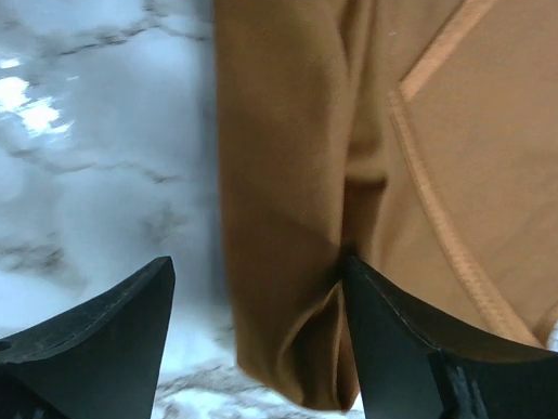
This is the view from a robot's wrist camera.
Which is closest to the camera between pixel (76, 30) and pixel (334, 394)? pixel (76, 30)
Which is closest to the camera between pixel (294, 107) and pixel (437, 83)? pixel (294, 107)
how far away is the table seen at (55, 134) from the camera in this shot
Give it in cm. 13.4 centimetres
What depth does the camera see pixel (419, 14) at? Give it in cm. 14.7 centimetres
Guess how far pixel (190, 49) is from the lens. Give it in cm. 13.3 centimetres
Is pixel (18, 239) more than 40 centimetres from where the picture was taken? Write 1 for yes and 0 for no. 0
